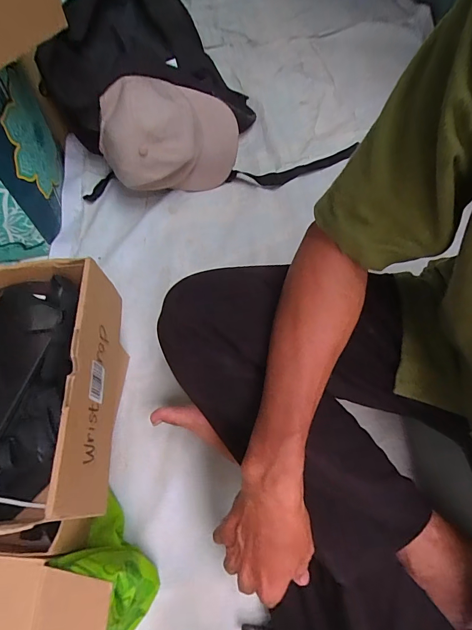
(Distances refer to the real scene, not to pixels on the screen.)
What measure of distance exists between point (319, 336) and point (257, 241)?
369 millimetres

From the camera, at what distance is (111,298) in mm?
445

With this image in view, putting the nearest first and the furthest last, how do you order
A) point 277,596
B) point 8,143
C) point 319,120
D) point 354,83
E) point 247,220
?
1. point 277,596
2. point 8,143
3. point 247,220
4. point 319,120
5. point 354,83

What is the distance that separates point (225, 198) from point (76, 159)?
34.0 cm

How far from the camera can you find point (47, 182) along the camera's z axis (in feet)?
2.112

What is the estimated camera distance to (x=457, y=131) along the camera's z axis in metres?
0.227

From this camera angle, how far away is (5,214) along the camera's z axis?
1.909 ft

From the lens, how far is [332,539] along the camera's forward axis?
35.6cm

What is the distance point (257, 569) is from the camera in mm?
317

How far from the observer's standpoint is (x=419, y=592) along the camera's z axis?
0.359 meters

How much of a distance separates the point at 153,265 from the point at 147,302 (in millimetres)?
72

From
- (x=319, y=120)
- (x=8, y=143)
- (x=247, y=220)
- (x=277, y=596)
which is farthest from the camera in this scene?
(x=319, y=120)

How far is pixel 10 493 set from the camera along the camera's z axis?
0.388 m

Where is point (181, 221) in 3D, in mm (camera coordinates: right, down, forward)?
(-103, -176, 699)

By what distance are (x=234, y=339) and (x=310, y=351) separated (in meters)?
0.079

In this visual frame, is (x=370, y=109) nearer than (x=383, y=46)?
Yes

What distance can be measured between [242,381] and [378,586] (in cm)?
23.0

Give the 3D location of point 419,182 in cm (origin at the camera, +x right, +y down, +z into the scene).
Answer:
(13.7, -9.9, 27.6)

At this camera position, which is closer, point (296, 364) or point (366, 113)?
point (296, 364)

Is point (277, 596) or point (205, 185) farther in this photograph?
point (205, 185)

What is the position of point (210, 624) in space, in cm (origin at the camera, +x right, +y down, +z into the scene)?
(-2.8, 34.8, 41.6)

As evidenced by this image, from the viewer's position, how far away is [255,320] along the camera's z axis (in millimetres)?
377

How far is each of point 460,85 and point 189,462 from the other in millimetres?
469
